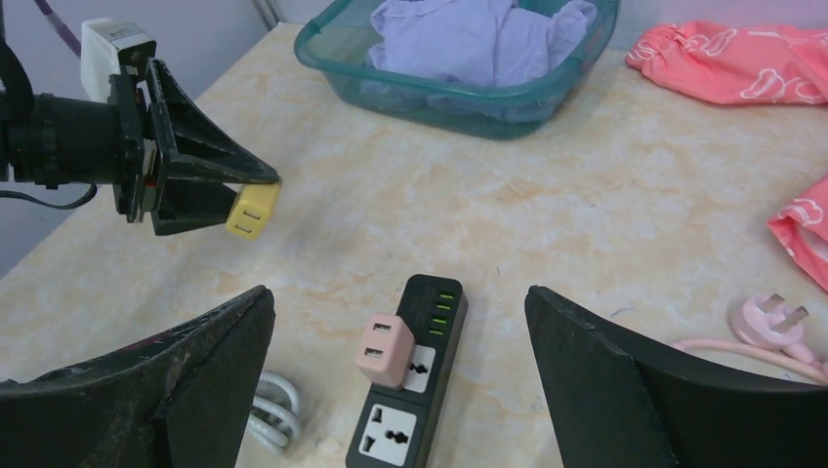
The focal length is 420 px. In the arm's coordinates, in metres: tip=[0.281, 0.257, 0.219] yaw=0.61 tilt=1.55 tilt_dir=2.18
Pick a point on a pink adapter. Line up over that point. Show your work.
Pink adapter: at (386, 350)
Spot straight below the gripper: (473, 439)
Offset right in the image: about -0.045 m
Offset up in the image: about 0.039 m
Image right, in the arm's axes = (cos(yaw), sin(yaw)) = (cos(0.61), sin(0.61)) = (0.820, 0.573)
Image up, in the arm's axes = (-sin(yaw), cos(yaw)) = (-0.573, 0.820)
Move = offset right * image right + offset up * image up = -0.045 * (0.820, 0.573) + 0.039 * (-0.573, 0.820) = (-0.059, 0.006) m
New position = tip + move = (0.281, 0.257) + (-0.059, 0.006) = (0.222, 0.263) m
Length of the move = sqrt((-0.059)^2 + 0.006^2) = 0.059 m
Lined up before the move (within 0.02 m)? 0.059 >= 0.02, so no
